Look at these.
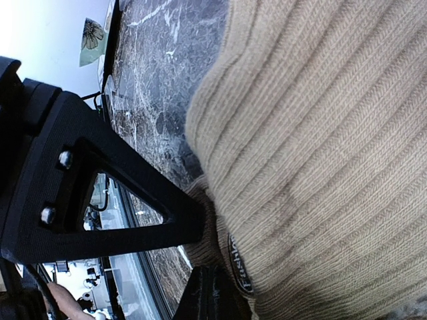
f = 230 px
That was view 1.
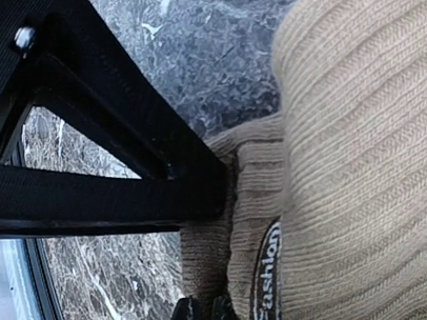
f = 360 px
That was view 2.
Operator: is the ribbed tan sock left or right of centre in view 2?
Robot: right
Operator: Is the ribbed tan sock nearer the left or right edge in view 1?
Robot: right
